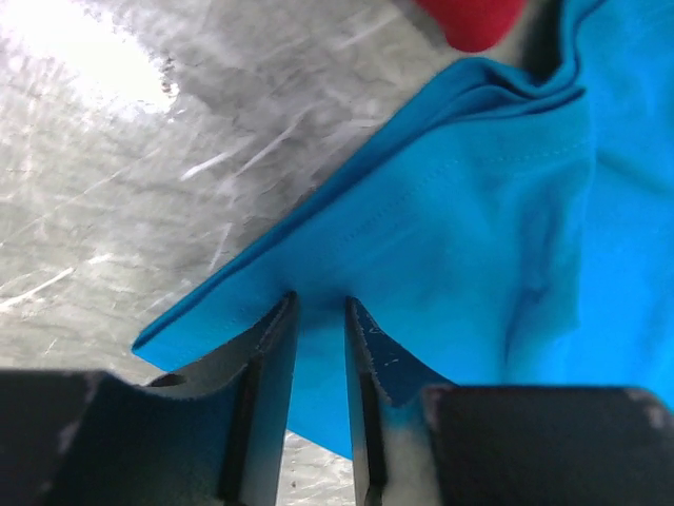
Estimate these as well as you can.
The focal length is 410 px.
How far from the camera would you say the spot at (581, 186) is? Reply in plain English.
From the viewpoint of this photo, the spot at (581, 186) is 13.7 cm away.
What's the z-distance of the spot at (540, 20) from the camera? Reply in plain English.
Seen from the camera, the spot at (540, 20) lies at a depth of 10.9 cm.
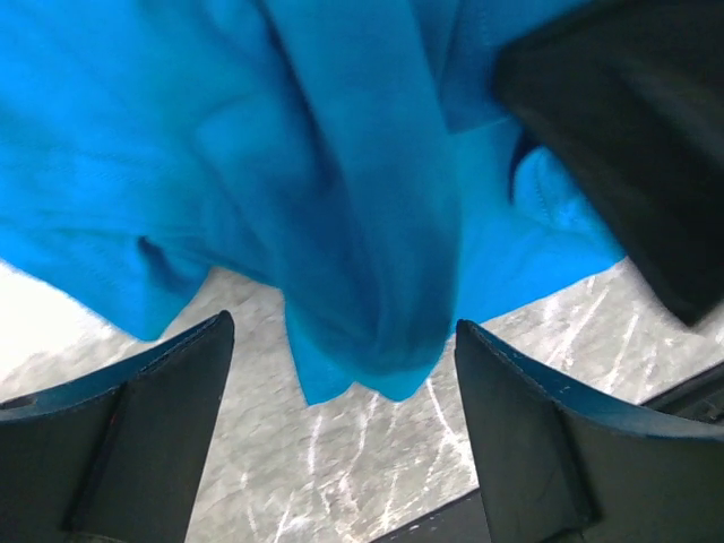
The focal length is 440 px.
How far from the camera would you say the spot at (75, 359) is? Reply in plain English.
From the viewpoint of this photo, the spot at (75, 359) is 17.8 cm away.
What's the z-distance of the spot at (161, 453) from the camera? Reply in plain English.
Seen from the camera, the spot at (161, 453) lies at a depth of 9.8 cm.
